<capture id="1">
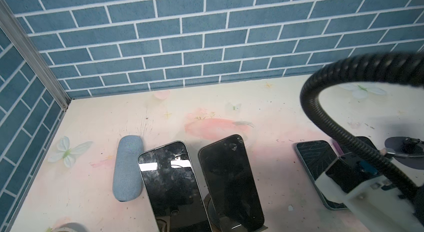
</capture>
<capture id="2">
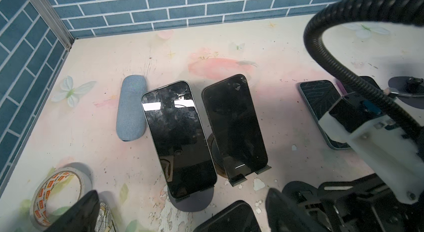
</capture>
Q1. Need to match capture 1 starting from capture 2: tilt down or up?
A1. up

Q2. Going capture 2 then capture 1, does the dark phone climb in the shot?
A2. no

